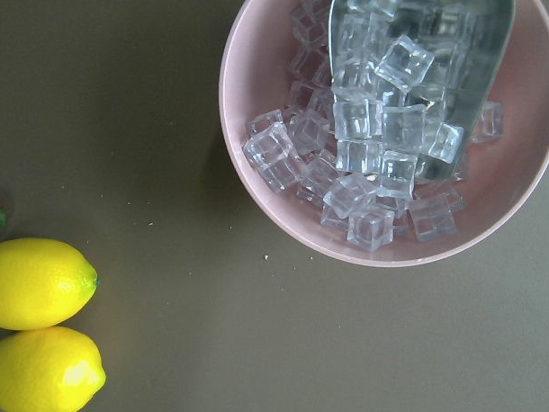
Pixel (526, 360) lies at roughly 14 in from the camera.
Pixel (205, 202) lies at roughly 13 in from the camera.
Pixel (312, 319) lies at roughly 14 in from the camera.
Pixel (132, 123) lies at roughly 13 in from the camera.
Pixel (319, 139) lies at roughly 11 in from the camera.
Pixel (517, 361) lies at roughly 14 in from the camera.
